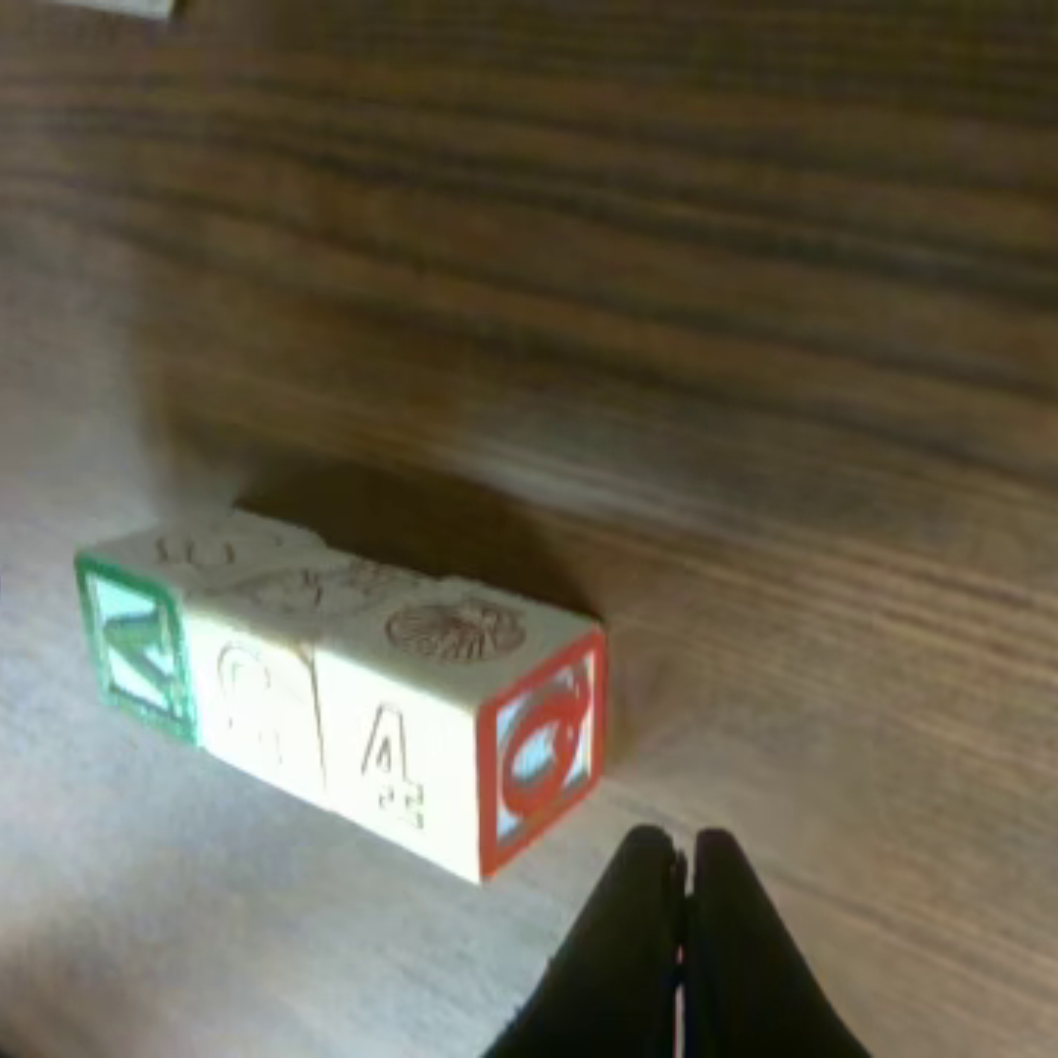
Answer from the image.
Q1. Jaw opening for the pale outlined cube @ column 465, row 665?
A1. roughly 41 millimeters

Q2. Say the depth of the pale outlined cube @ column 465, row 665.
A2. roughly 131 millimeters

